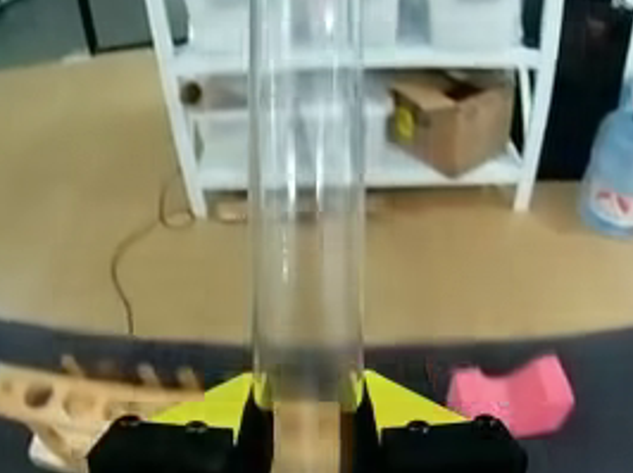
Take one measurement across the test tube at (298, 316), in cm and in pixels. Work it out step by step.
Actual size ≈ 2.0 cm
Edges: (253, 316), (360, 316)
Size in pixels = 360 - 253 = 107 px
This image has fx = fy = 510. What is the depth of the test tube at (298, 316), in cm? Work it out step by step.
Depth = focal length * actual size / size in pixels = 510 * 2.0 / 107 = 9.5 cm
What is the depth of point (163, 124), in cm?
231.9
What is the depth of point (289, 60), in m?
0.097
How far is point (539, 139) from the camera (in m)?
1.529
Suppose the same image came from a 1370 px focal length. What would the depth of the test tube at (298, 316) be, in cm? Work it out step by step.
Depth = focal length * actual size / size in pixels = 1370 * 2.0 / 107 = 25.6 cm
